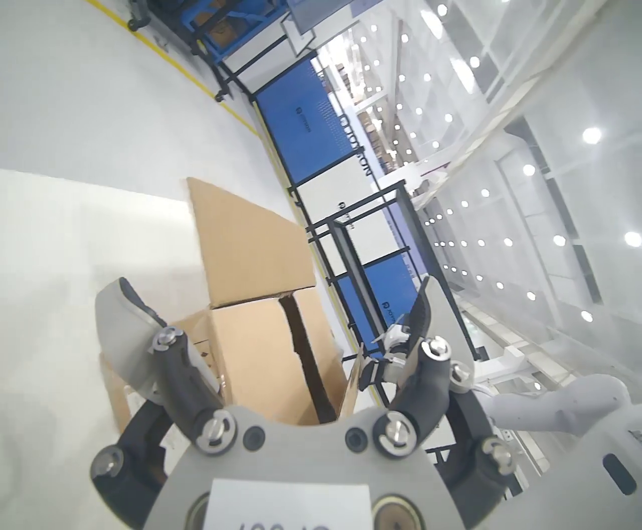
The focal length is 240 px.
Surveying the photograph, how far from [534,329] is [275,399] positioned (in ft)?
21.852

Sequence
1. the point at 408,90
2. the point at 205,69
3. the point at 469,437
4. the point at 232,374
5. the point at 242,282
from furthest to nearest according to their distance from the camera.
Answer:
the point at 408,90, the point at 205,69, the point at 242,282, the point at 232,374, the point at 469,437

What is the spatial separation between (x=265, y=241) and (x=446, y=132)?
19.072ft

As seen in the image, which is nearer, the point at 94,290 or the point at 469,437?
the point at 469,437

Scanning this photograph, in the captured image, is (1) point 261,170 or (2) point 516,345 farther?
(2) point 516,345

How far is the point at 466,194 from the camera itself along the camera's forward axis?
17.672 feet

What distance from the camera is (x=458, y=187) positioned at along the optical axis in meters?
5.504

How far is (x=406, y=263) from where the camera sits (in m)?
3.027

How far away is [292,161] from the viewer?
3.274m

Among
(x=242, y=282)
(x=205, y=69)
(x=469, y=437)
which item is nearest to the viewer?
(x=469, y=437)

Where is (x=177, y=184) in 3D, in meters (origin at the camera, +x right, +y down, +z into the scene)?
(-0.778, -0.507, 1.423)

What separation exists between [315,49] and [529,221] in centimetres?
470.5

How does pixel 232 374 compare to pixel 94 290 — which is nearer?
pixel 232 374

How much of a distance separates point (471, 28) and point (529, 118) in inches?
69.01

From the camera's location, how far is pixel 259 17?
7.313ft

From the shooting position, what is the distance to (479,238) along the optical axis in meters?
5.478

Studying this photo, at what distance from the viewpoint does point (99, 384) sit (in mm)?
232

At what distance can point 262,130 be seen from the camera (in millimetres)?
3279

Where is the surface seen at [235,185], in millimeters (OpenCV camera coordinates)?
(-615, -716, 2054)

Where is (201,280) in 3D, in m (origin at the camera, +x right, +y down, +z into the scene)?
(-0.187, 0.020, 0.424)

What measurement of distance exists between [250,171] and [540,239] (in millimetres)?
5208

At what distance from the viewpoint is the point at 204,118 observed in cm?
200.4

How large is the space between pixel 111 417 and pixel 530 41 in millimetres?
5210
